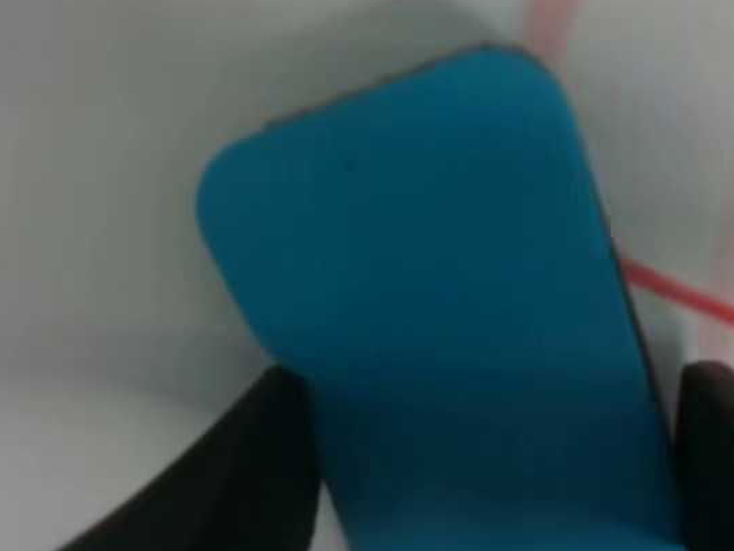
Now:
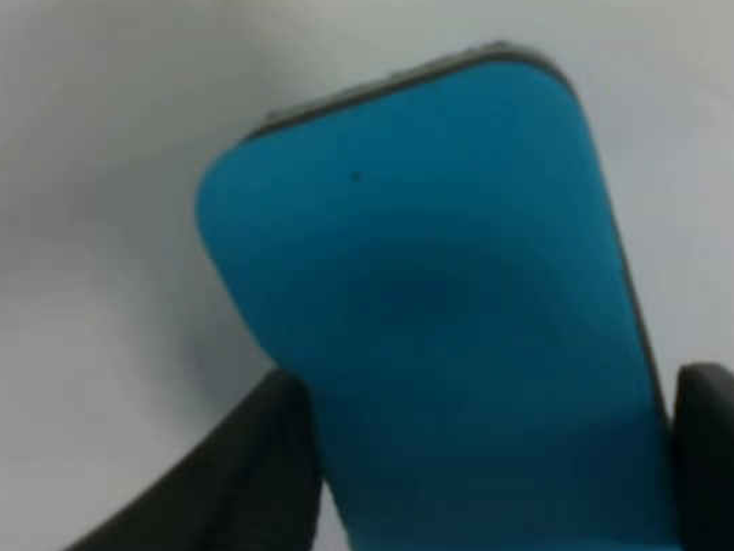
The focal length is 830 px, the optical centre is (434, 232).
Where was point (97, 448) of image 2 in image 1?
out of view
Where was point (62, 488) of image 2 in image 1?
out of view
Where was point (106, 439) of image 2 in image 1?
out of view
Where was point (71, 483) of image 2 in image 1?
out of view
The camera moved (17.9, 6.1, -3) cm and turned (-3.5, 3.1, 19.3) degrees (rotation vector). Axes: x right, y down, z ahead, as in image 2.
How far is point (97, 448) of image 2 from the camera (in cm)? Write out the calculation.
Match in image 1: out of view, so can't triangulate
Depth by eye ≈ 16.1 cm
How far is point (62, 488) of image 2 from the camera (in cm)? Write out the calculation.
Match in image 1: out of view, so can't triangulate
Depth by eye ≈ 16.3 cm
